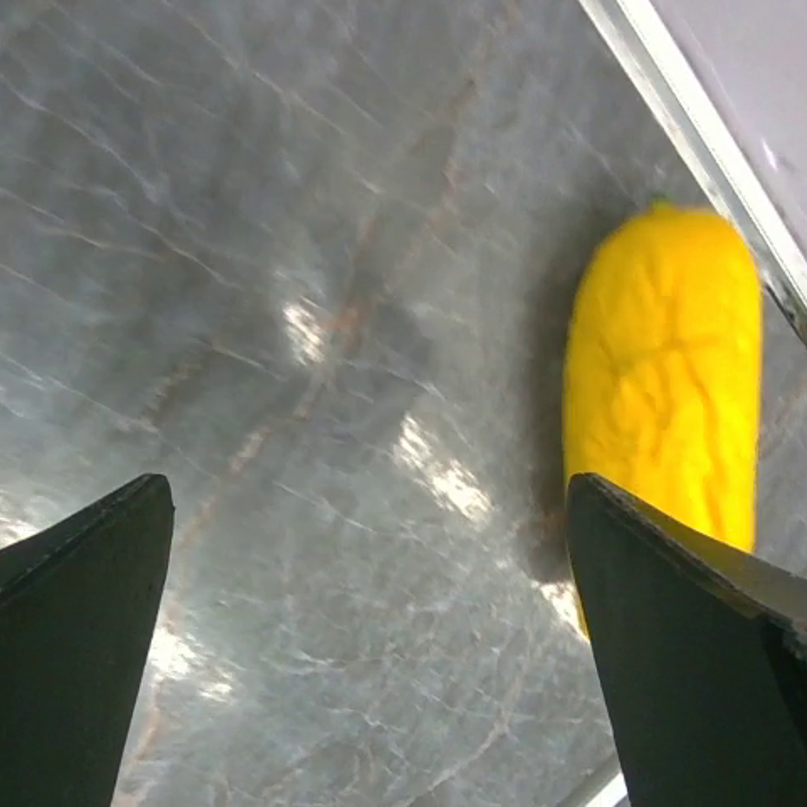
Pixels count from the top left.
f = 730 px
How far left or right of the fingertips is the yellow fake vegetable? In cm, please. 7.0 right
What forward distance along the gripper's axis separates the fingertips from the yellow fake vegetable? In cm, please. 4.1
